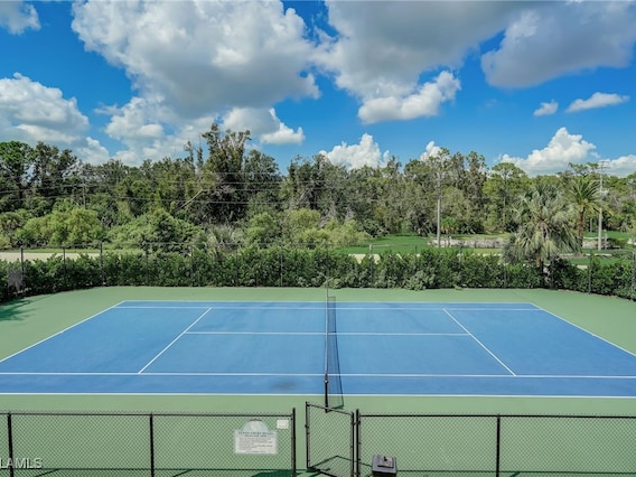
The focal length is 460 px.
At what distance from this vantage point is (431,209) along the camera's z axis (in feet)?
207

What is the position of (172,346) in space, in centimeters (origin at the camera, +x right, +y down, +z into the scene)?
(-476, 355, 1510)

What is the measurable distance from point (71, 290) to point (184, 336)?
11546 millimetres

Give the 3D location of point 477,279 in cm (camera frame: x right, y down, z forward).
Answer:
(877, 225, 2507)

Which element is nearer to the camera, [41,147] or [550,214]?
[550,214]

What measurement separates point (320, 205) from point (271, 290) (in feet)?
126

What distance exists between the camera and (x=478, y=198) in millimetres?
73253

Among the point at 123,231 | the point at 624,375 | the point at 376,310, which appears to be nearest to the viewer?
the point at 624,375

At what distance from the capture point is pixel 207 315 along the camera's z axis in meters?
19.3

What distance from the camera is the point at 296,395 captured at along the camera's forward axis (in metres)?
11.2

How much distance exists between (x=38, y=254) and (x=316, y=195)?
32855mm

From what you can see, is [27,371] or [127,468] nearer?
[127,468]

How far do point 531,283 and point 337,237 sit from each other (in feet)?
71.2

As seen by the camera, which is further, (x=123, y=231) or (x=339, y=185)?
(x=339, y=185)

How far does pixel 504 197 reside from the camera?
7221 cm

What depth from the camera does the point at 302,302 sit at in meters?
21.7

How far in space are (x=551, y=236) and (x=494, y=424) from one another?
666 inches

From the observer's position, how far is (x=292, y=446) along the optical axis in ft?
23.4

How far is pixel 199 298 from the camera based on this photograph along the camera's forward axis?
22.7m

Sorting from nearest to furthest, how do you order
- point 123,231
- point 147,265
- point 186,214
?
point 147,265
point 123,231
point 186,214

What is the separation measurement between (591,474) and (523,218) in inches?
722

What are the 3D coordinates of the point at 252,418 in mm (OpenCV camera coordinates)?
(-1388, 3807, 9721)

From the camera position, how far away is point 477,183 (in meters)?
78.9
